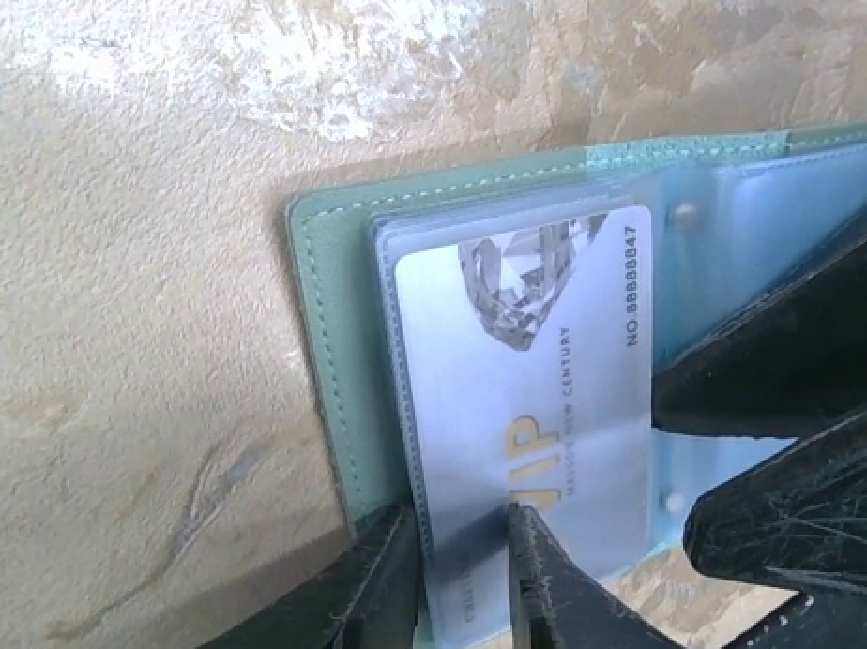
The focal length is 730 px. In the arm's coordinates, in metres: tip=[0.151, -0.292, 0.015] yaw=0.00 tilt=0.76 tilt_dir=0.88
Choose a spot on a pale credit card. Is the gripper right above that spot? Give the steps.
Pale credit card: pixel (528, 325)
Going straight down, the gripper lands at: (455, 515)
Error right in the picture ≈ 0.014 m
Error up in the picture ≈ 0.039 m
Picture right, in the arm's axes = (cos(yaw), sin(yaw)) = (cos(0.00), sin(0.00)) = (1.000, 0.000)
Picture up, in the arm's axes = (-sin(yaw), cos(yaw)) = (0.000, 1.000)
Move = error right · picture right + error up · picture up = 0.014 · (1.000, 0.000) + 0.039 · (0.000, 1.000) = (0.014, 0.039) m
Target = tip + move = (0.151, -0.292) + (0.014, 0.039) = (0.165, -0.253) m
Length of the move = √(0.014² + 0.039²) = 0.041 m
Lined up (within 0.02 m)? 0.041 ≥ 0.02, so no
